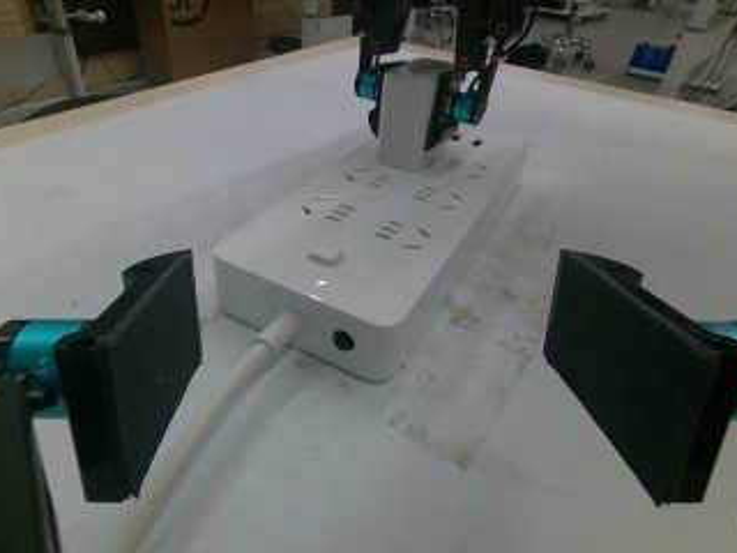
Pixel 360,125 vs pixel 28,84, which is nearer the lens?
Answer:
pixel 360,125
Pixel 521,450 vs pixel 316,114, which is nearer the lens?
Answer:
pixel 521,450
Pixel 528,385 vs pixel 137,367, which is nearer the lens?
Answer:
pixel 137,367
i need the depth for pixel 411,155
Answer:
275 millimetres
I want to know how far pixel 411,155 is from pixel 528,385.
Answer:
137 millimetres
